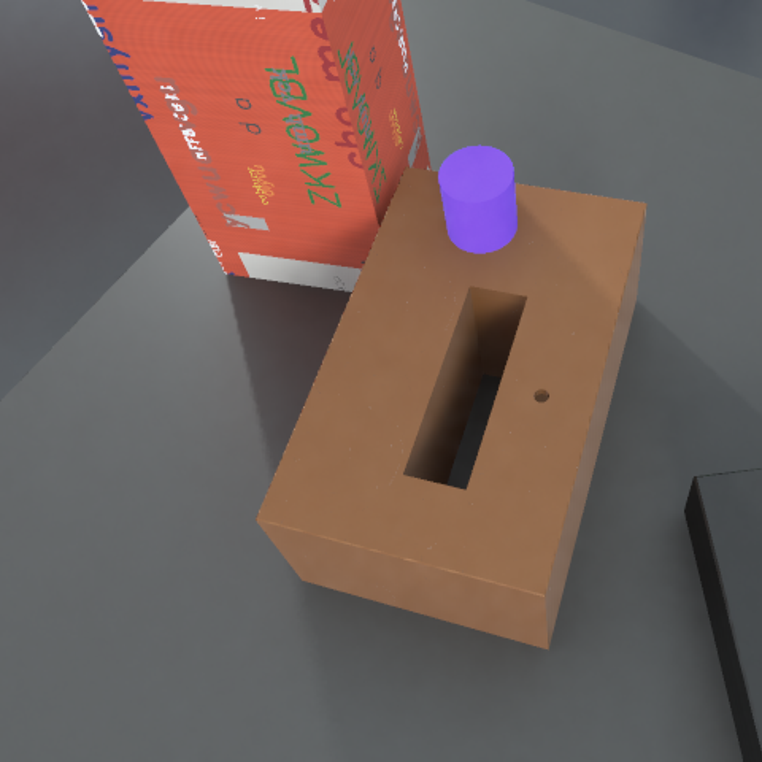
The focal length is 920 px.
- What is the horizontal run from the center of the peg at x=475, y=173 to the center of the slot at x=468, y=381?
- 68 mm.
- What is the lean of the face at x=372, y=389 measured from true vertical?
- 90 degrees.
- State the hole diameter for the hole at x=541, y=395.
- 5 mm.
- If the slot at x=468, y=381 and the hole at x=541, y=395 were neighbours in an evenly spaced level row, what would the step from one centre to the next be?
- 25 mm.
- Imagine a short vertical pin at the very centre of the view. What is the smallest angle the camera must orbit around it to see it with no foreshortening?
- 58 degrees.
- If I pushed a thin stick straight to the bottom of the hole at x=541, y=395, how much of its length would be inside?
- 3 mm.
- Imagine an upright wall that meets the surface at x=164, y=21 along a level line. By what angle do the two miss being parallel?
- 0 degrees.
